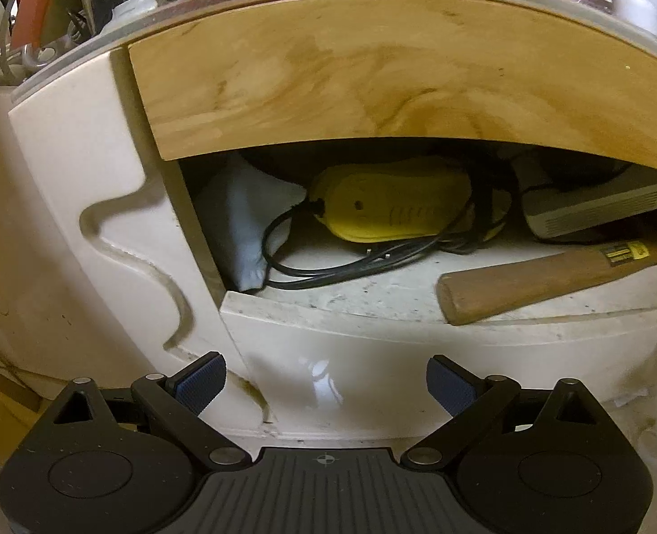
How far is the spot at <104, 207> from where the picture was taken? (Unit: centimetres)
12.1cm

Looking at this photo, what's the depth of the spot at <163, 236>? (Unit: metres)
0.134m

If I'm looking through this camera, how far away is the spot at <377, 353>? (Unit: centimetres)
18.2cm

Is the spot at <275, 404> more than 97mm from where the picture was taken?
Yep

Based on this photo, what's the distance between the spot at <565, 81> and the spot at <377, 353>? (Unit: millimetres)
161mm

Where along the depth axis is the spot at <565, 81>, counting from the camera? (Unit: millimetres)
77mm

